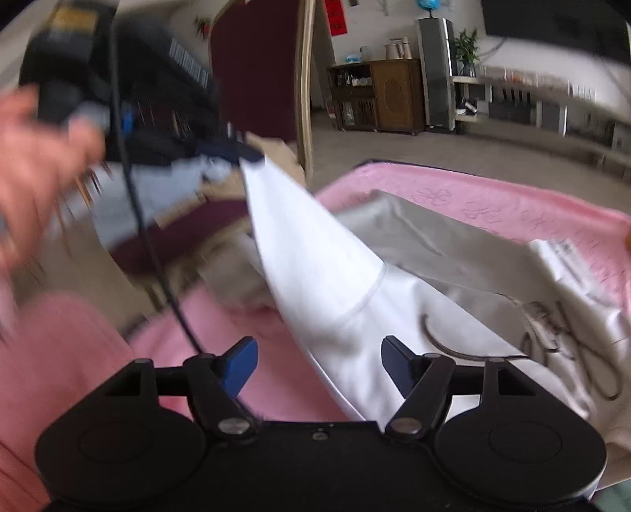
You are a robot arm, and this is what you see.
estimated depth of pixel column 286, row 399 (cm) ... 23.1
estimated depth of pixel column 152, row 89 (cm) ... 13.0
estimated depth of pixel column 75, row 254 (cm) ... 157.4
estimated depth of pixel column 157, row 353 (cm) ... 28.2
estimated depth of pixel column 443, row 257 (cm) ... 32.7
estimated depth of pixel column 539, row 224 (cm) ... 34.7
